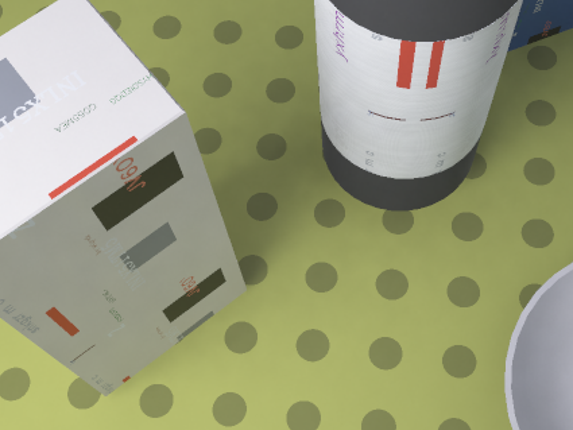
**Which is closest to the camera between the spot at pixel 486,334 and the box at pixel 62,193? Answer in a sentence.**
The nearer to the camera, of the spot at pixel 486,334 and the box at pixel 62,193, is the box at pixel 62,193.

**In the actual world, the box at pixel 62,193 is how far from the spot at pixel 344,246 in cm? Answer in a sentence.**
The vector from the box at pixel 62,193 to the spot at pixel 344,246 has a length of 21.2 centimetres.

**What depth does the camera see the spot at pixel 73,312 at in cm? Answer in a sentence.**
The camera sees the spot at pixel 73,312 at a depth of 32.9 centimetres.

**Is the spot at pixel 468,124 at less than 30 centimetres from the camera?**
nope

